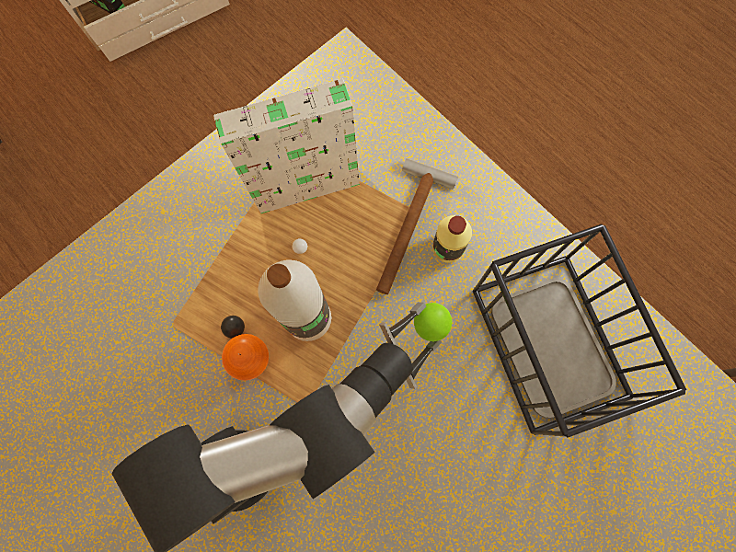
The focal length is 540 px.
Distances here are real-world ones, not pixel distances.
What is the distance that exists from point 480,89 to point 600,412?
1551 millimetres

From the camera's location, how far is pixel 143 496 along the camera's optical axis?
59.8 cm

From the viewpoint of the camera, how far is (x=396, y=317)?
1.016 metres

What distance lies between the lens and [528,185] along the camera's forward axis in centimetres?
198.8

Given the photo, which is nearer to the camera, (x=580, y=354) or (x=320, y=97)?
(x=320, y=97)

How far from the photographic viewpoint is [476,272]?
1.035 m

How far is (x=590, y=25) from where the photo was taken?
2.163 m

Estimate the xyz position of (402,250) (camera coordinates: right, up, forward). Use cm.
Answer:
(6.6, 4.8, 102.6)

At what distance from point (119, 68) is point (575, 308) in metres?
2.010

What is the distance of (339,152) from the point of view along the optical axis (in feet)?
3.072

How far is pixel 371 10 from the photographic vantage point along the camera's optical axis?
2.205 m

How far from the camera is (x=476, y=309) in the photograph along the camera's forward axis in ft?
3.335

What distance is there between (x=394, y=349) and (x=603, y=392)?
1.424 ft

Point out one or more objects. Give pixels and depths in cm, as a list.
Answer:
- tray (556,347): 99.2 cm
- bottle (295,299): 75.9 cm
- box (293,145): 87.1 cm

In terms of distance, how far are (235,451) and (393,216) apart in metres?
0.571

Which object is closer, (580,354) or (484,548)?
(484,548)

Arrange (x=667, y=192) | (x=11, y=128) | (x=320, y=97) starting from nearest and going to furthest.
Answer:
1. (x=320, y=97)
2. (x=667, y=192)
3. (x=11, y=128)

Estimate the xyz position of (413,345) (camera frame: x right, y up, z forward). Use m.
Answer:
(0.085, -0.129, 1.002)
